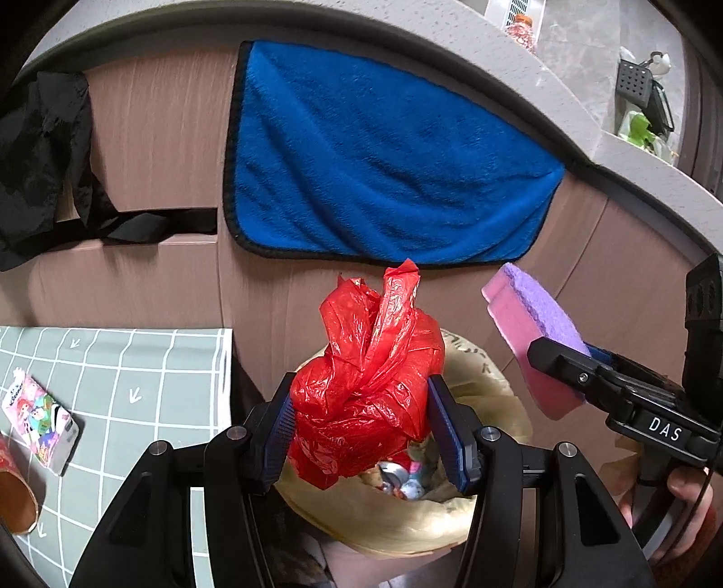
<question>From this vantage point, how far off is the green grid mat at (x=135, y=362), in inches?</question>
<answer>approx. 7.3in</answer>
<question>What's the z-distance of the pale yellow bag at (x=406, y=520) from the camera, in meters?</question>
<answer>approx. 0.151m</answer>
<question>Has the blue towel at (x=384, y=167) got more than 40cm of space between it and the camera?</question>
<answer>no</answer>
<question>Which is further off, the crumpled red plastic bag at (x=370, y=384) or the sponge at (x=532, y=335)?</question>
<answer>the sponge</answer>
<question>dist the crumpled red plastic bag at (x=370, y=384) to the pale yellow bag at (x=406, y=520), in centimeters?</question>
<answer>approx. 13.6cm</answer>
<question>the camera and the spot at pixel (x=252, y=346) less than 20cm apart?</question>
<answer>no</answer>
